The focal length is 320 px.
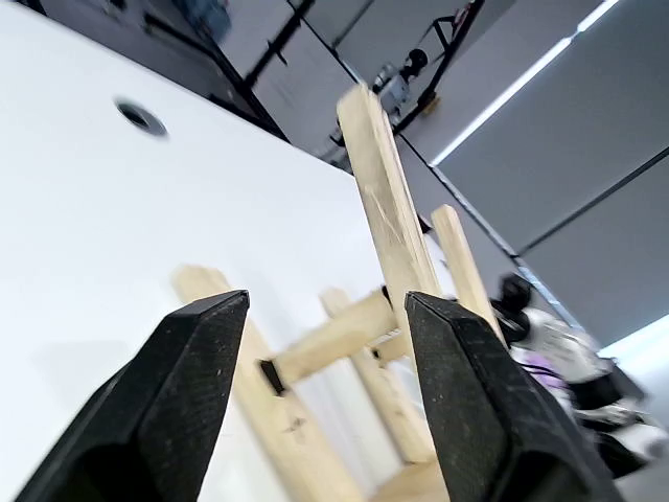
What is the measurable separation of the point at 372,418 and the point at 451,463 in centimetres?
28.5

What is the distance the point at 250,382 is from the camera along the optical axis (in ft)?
0.762

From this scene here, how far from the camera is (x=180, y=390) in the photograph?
61 mm

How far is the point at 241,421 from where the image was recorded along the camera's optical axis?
227 millimetres

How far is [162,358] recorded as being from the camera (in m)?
0.061

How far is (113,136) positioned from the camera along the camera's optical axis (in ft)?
1.051

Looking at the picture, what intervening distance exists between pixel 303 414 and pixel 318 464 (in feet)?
0.114

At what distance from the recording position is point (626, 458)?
37.3 cm

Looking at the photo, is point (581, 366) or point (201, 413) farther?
point (581, 366)

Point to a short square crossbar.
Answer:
(335, 341)

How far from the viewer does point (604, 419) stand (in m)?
0.403

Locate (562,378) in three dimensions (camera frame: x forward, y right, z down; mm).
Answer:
(431, 310, 141)

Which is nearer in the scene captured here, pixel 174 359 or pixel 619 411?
pixel 174 359

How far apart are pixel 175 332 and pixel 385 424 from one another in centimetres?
32.6

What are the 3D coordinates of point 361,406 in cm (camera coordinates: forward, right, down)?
(33.2, 2.8, 13.9)

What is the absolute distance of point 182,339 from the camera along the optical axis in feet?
0.212

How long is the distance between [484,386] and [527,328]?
1.478 feet

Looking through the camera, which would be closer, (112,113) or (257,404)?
(257,404)
